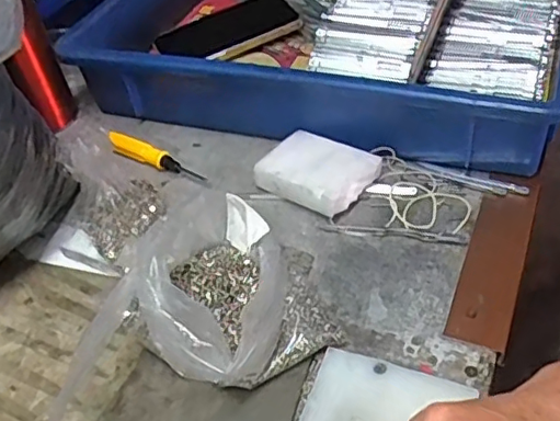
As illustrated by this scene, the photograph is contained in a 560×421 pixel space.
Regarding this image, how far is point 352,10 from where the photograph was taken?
580 millimetres

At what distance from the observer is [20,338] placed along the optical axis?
0.43 meters

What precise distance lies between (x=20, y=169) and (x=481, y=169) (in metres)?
0.33

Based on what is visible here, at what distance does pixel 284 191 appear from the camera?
19.02 inches

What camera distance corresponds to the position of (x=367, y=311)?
410 millimetres

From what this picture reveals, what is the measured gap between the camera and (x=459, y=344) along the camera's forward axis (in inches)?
14.96

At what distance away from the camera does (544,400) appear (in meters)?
0.25

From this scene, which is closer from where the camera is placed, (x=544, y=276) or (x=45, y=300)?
(x=45, y=300)

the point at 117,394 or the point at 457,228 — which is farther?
the point at 457,228

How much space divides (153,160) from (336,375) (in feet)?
0.84

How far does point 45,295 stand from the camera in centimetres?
45.2

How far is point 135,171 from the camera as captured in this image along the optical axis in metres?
0.53

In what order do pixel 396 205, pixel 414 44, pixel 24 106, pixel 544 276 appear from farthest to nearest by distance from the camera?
1. pixel 544 276
2. pixel 414 44
3. pixel 396 205
4. pixel 24 106

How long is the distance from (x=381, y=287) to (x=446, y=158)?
5.33 inches

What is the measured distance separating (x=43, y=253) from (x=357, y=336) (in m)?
0.24

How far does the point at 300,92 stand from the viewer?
0.49 meters

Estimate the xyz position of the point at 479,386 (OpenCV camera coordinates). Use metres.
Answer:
(0.117, 0.103, 0.361)

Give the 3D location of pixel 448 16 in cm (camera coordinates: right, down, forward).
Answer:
(15.1, -17.3, 55.5)

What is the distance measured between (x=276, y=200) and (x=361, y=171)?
0.228ft

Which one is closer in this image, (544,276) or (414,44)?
(414,44)

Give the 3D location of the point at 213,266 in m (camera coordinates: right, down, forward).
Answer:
(-0.045, 0.038, 0.435)

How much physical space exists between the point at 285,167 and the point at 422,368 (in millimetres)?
189

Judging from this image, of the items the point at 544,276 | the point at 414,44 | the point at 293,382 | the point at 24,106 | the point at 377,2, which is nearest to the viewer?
the point at 293,382
